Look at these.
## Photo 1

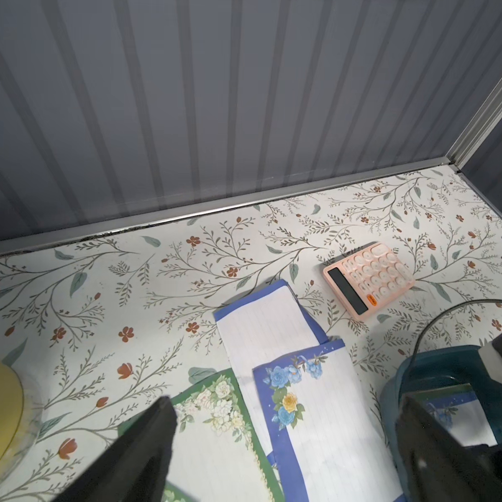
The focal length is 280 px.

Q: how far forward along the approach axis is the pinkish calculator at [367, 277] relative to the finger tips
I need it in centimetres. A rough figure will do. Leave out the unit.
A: 30
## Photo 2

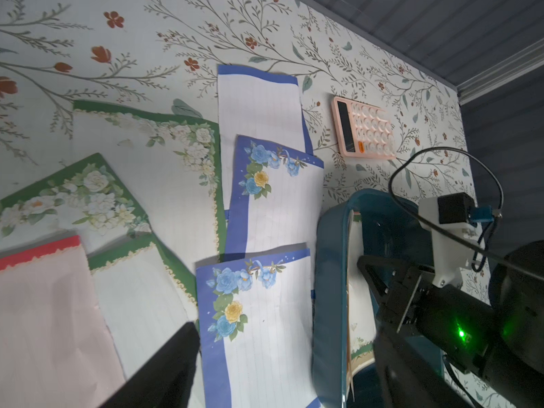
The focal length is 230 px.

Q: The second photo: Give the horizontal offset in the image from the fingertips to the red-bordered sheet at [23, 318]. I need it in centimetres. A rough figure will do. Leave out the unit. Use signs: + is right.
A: -18
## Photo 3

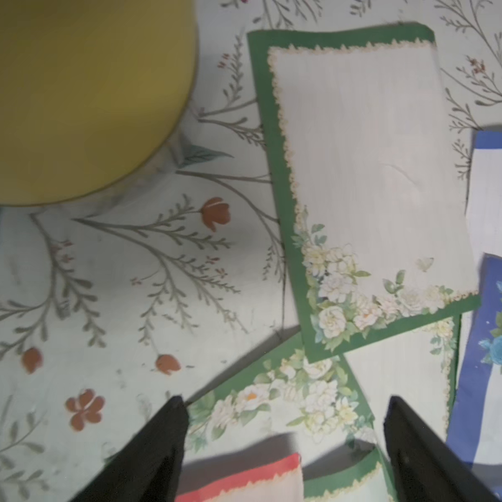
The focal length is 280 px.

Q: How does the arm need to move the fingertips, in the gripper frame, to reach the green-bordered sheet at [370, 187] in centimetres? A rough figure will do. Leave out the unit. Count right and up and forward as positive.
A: [+5, +4, +10]
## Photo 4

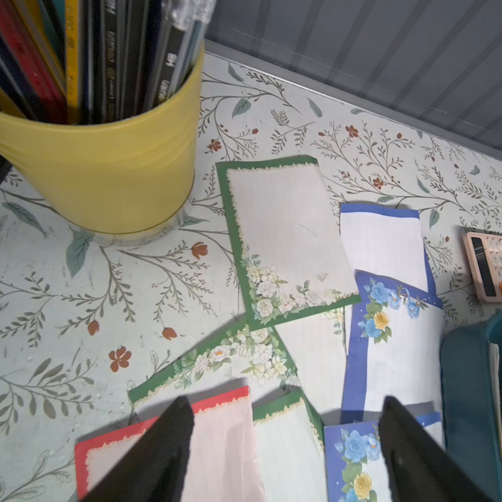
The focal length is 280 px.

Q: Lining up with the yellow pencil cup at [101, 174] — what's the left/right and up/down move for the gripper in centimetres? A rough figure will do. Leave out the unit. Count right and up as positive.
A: [-9, +6]
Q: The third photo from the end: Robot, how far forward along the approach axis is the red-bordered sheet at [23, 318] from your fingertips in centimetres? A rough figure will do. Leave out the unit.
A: 5
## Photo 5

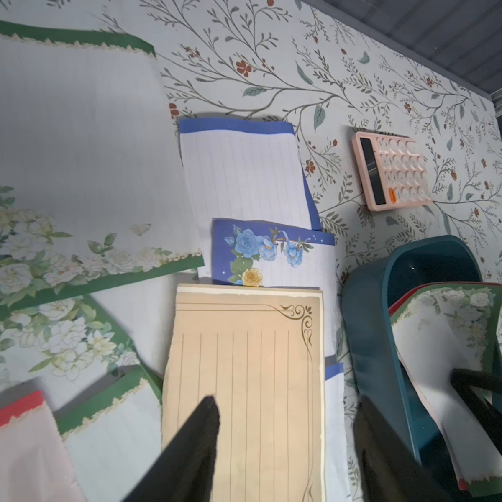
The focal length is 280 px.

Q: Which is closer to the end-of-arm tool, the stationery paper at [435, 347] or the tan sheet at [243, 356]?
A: tan sheet
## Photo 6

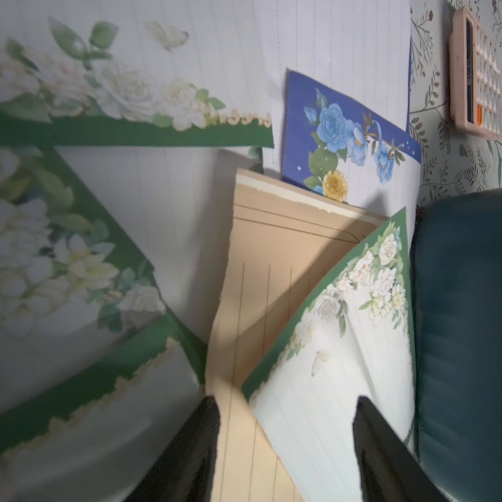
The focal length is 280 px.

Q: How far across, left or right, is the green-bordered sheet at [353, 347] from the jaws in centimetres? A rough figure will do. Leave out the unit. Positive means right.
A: +4
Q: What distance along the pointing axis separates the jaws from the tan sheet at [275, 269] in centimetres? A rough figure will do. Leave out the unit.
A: 4
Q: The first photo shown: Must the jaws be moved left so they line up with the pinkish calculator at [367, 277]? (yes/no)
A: No.
